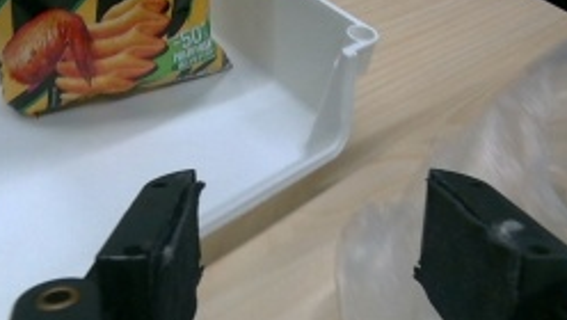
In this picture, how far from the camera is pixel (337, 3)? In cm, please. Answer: 48.8 cm
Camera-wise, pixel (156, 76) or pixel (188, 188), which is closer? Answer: pixel (188, 188)
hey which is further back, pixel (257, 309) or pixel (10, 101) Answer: pixel (10, 101)
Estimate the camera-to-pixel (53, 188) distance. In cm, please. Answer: 28.4 cm
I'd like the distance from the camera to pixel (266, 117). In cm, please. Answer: 35.3 cm
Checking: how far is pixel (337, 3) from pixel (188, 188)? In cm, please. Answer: 42.9 cm
